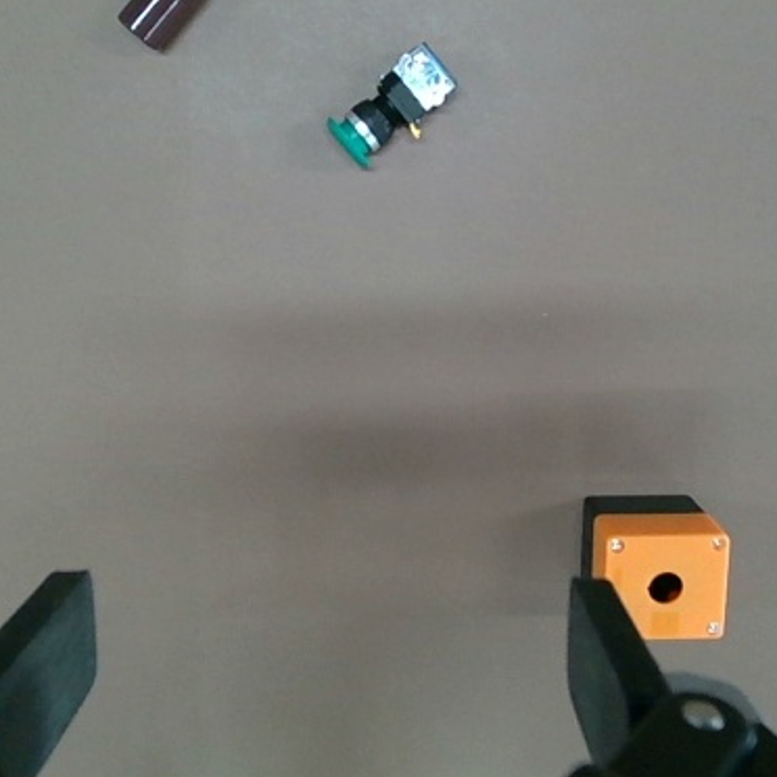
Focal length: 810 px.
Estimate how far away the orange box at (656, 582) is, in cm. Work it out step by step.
Real span ≈ 9.1 cm
Edges: (656, 496), (656, 638)
Apparent span = 638 - 496 = 142 px
Distance = focal length · real span / apparent span = 810 · 9.1 / 142 = 51.9 cm
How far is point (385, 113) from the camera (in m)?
0.496
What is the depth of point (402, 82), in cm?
49.0
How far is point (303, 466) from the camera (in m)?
0.557
